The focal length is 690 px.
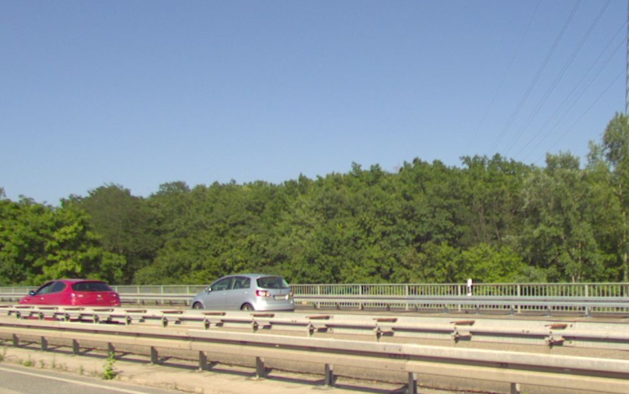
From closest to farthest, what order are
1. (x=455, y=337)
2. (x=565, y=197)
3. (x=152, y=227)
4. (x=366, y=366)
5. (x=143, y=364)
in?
1. (x=366, y=366)
2. (x=455, y=337)
3. (x=143, y=364)
4. (x=565, y=197)
5. (x=152, y=227)

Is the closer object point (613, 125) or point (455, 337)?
point (455, 337)

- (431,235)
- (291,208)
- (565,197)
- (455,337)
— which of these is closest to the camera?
(455,337)

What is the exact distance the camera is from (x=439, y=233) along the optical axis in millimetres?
52155

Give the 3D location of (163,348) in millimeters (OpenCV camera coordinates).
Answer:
(-2317, 2267, 10504)

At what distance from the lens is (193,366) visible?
37.0 feet

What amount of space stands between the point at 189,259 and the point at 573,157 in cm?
3414

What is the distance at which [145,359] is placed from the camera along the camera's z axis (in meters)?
12.4

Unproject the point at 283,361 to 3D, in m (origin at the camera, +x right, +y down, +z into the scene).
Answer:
(-0.39, 2.05, 8.70)

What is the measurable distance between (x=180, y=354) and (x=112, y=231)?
64094 millimetres

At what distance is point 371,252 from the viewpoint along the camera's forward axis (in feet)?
163

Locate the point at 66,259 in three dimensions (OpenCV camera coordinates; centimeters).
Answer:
(-2154, 541, 6104)

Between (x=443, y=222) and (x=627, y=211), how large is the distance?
12739mm

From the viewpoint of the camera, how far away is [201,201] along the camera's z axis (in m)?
78.0

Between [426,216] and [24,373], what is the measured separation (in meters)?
41.4

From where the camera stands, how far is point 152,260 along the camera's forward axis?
7425 cm

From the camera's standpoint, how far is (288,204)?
5530 cm

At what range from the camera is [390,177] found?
6555 cm

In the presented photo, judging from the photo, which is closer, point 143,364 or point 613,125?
point 143,364

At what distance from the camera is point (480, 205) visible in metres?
65.5

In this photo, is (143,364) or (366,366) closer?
(366,366)

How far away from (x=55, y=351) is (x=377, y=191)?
4085cm

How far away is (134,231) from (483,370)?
224 feet
